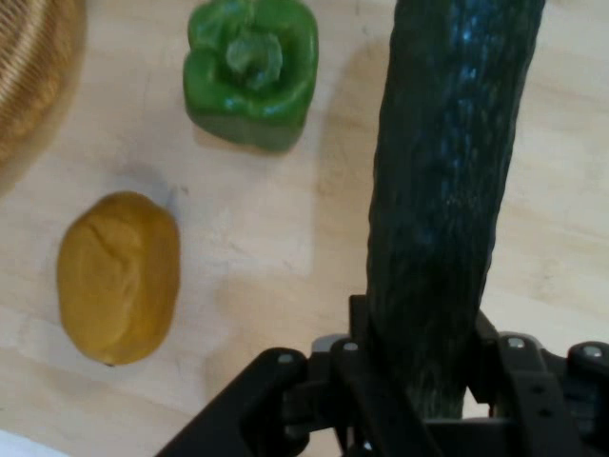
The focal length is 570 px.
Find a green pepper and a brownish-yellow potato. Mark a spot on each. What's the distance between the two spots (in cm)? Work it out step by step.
Green pepper: at (252, 71), depth: about 27.9 cm
Brownish-yellow potato: at (119, 276), depth: about 29.0 cm
Gap across the image: about 12.1 cm
Depth gap = 29.0 - 27.9 = 1.1 cm
Total distance = sqrt(gap across the image^2 + depth gap^2) = sqrt(12.1^2 + 1.1^2) = 12.1 cm
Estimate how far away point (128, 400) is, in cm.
33.8
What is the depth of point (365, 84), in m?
0.344
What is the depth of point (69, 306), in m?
0.293
